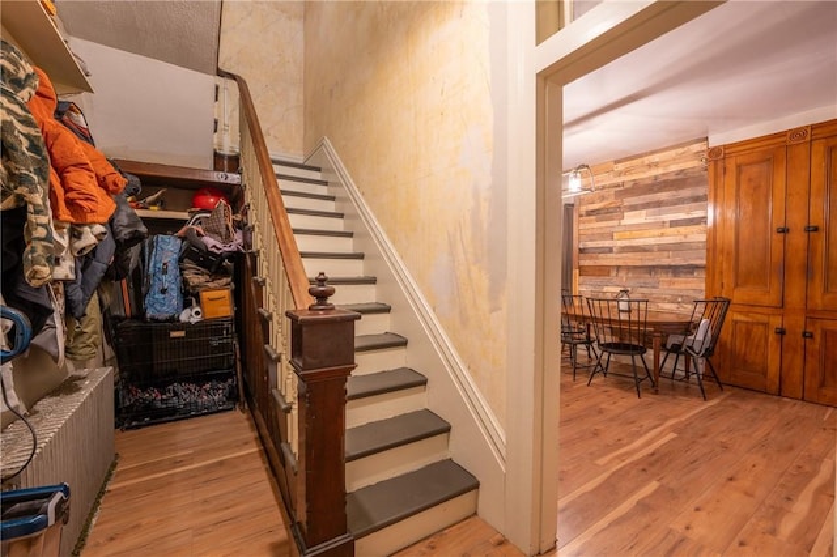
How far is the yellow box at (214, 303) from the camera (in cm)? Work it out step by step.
Edges: (199, 303), (232, 303)
Real span ≈ 25.8 cm
Span in pixels = 232 - 199 = 33 px
Focal length ≈ 380 px
Distance = focal length * real span / span in pixels = 380 * 25.8 / 33 = 297.1 cm
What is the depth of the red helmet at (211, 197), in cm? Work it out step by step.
Edges: (191, 199), (227, 199)
Real span ≈ 31.0 cm
Span in pixels = 227 - 191 = 36 px
Distance = focal length * real span / span in pixels = 380 * 31.0 / 36 = 327.2 cm
